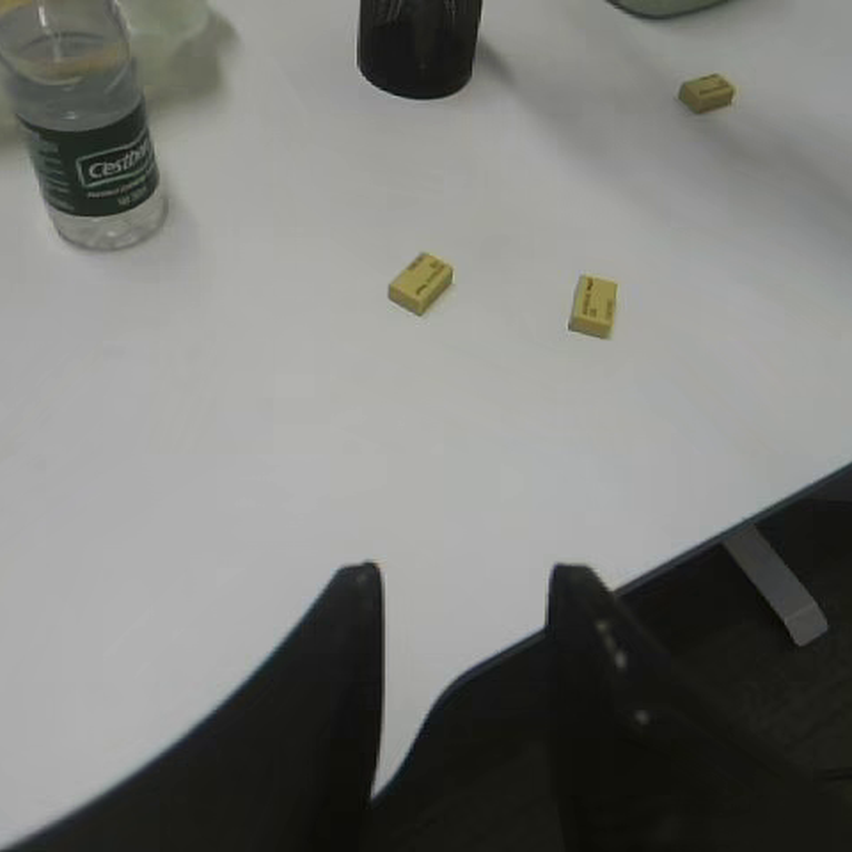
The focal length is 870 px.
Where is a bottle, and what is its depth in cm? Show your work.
Location: (75, 93)
Endpoints: (26, 131), (143, 101)
Size in the image = √((143 − 26)² + (131 − 101)²) = 121 px
True size ≈ 5.3 cm
Distance from the camera = focal length × true size / size in the image = 870 × 5.3 / 121 = 38.1 cm
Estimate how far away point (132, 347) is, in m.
0.421
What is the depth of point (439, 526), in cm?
38.2
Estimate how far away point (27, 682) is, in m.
0.323
